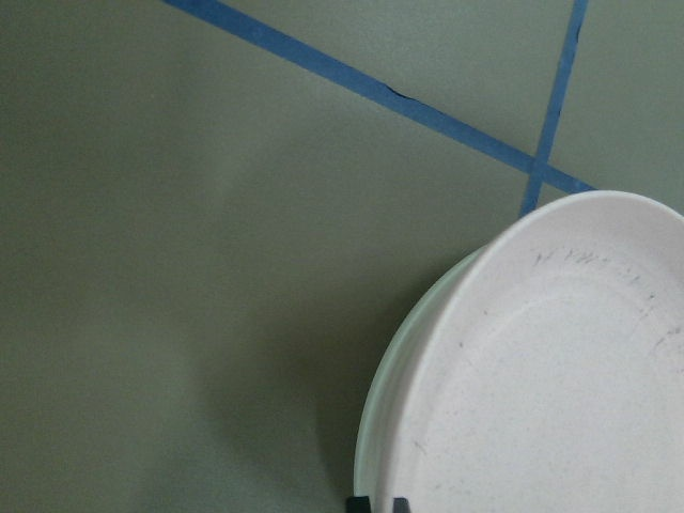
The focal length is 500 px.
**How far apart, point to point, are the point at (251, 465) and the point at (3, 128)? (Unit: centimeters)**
They're about 16.2 cm apart.

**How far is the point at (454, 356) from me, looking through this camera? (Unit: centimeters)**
Roughly 20.3 cm from the viewpoint.

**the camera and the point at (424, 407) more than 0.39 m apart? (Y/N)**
N.

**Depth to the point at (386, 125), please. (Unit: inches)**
Depth: 9.1 in.

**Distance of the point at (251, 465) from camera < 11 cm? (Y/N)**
N.

